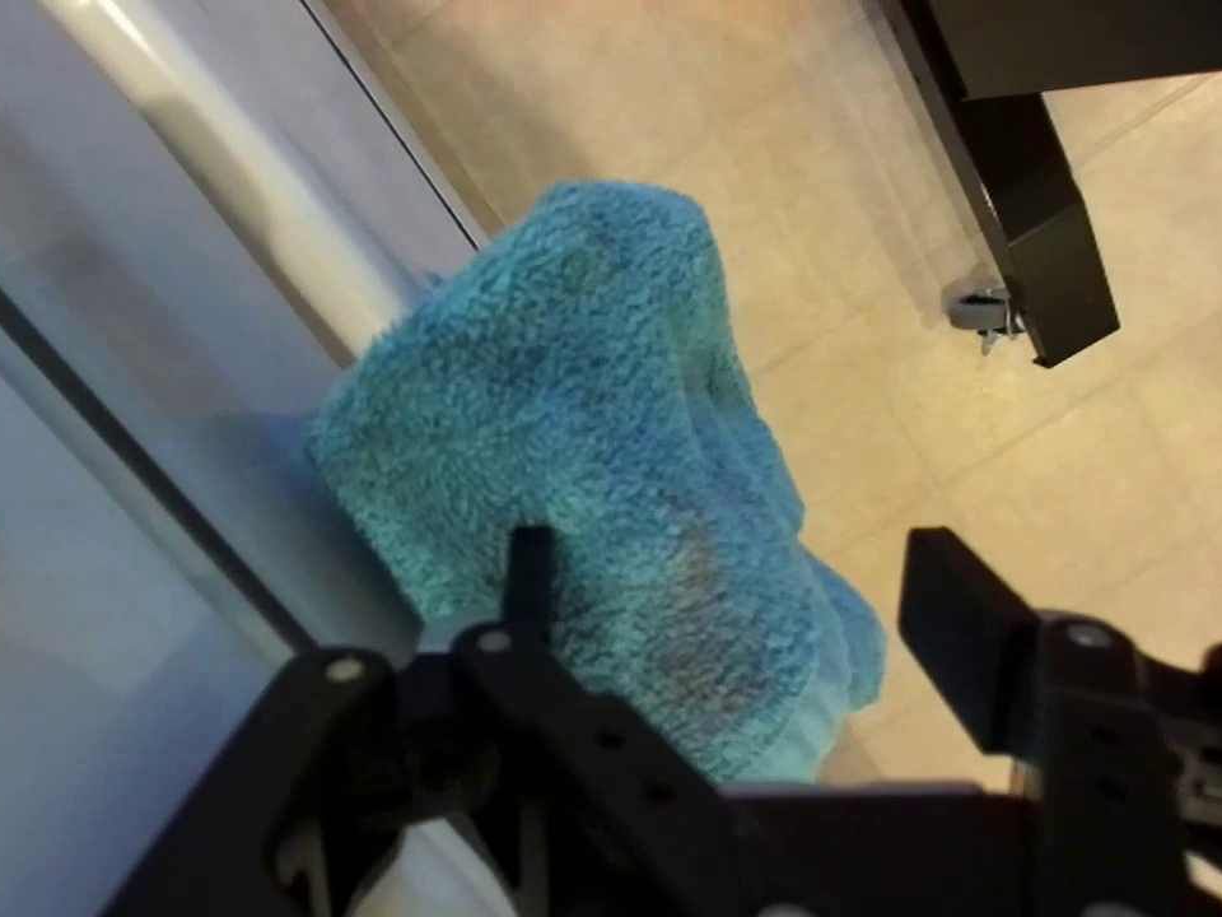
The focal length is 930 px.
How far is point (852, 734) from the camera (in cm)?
105.8
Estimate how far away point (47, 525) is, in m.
0.119
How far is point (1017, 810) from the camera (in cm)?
9.4
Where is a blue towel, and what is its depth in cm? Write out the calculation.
Pixel: (546, 405)
Edge pixels: (459, 271), (815, 770)
Span in the image = √((815 − 459)² + (770 − 271)²) = 613 px
True span ≈ 11.2 cm
Distance = focal length × true span ÷ span in the image = 930 × 11.2 ÷ 613 = 17.0 cm
